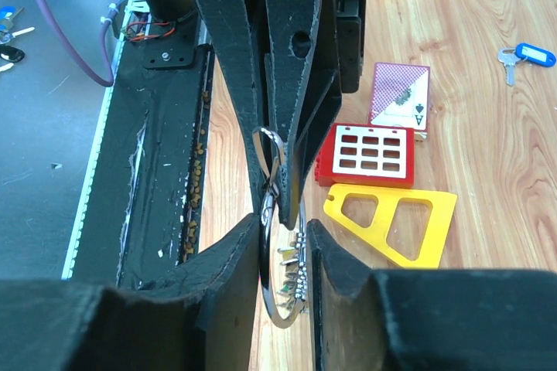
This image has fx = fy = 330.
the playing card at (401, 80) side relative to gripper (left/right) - right
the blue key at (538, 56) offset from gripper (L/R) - right 30 centimetres
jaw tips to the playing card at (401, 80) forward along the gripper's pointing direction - 26 centimetres
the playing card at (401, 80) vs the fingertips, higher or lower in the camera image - higher
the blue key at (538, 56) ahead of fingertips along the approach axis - 29 centimetres
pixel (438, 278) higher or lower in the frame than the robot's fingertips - lower
